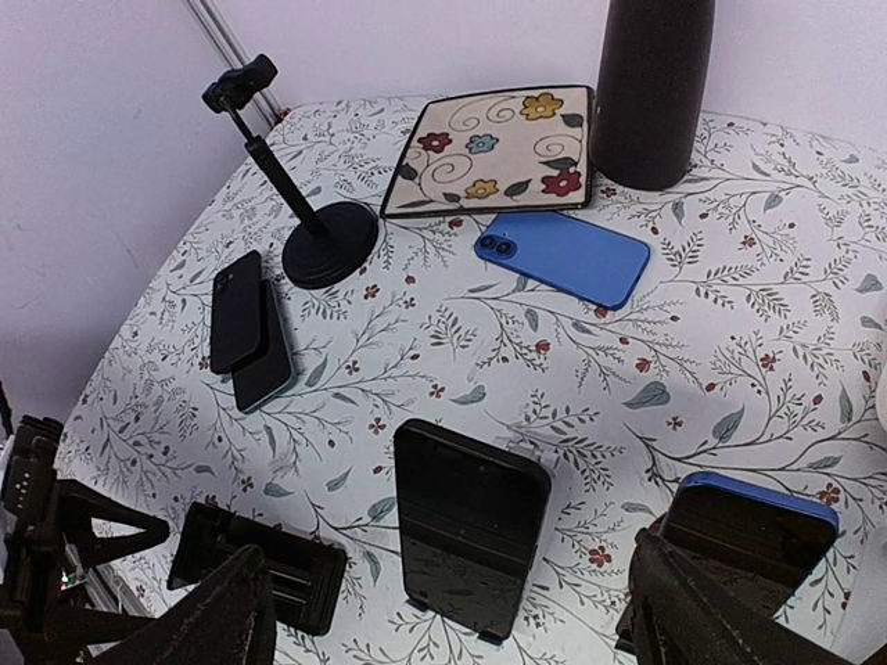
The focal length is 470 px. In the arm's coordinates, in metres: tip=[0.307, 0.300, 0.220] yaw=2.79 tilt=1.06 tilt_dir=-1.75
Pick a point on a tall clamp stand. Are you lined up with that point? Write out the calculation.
Tall clamp stand: pixel (334, 238)
Where the gripper would land if lowered vertically: (553, 591)
Error right in the picture ≈ -0.177 m
Error up in the picture ≈ 0.334 m
Picture right, in the arm's axes = (cos(yaw), sin(yaw)) = (cos(2.79), sin(2.79)) = (-0.939, 0.344)
Picture up, in the arm's axes = (-sin(yaw), cos(yaw)) = (-0.344, -0.939)
Move = error right × picture right + error up × picture up = -0.177 × (-0.939, 0.344) + 0.334 × (-0.344, -0.939) = (0.051, -0.375) m
New position = tip + move = (0.307, 0.300) + (0.051, -0.375) = (0.358, -0.075) m
Length of the move = √(0.051² + (-0.375)²) = 0.378 m
Lined up (within 0.02 m)? 0.378 ≥ 0.02, so no
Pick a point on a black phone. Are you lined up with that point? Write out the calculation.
Black phone: pixel (236, 333)
Where the gripper would land if lowered vertically: (553, 591)
Error right in the picture ≈ -0.283 m
Error up in the picture ≈ 0.243 m
Picture right, in the arm's axes = (cos(yaw), sin(yaw)) = (cos(2.79), sin(2.79)) = (-0.939, 0.344)
Picture up, in the arm's axes = (-sin(yaw), cos(yaw)) = (-0.344, -0.939)
Move = error right × picture right + error up × picture up = -0.283 × (-0.939, 0.344) + 0.243 × (-0.344, -0.939) = (0.182, -0.326) m
New position = tip + move = (0.307, 0.300) + (0.182, -0.326) = (0.489, -0.026) m
Length of the move = √(0.182² + (-0.326)²) = 0.373 m
Lined up (within 0.02 m)? 0.373 ≥ 0.02, so no
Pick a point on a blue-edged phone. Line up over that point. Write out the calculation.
Blue-edged phone: pixel (596, 263)
Where the gripper would land if lowered vertically: (553, 591)
Error right in the picture ≈ 0.066 m
Error up in the picture ≈ 0.241 m
Picture right, in the arm's axes = (cos(yaw), sin(yaw)) = (cos(2.79), sin(2.79)) = (-0.939, 0.344)
Picture up, in the arm's axes = (-sin(yaw), cos(yaw)) = (-0.344, -0.939)
Move = error right × picture right + error up × picture up = 0.066 × (-0.939, 0.344) + 0.241 × (-0.344, -0.939) = (-0.145, -0.204) m
New position = tip + move = (0.307, 0.300) + (-0.145, -0.204) = (0.162, 0.096) m
Length of the move = √((-0.145)² + (-0.204)²) = 0.250 m
Lined up before moving (within 0.02 m)? 0.250 ≥ 0.02, so no
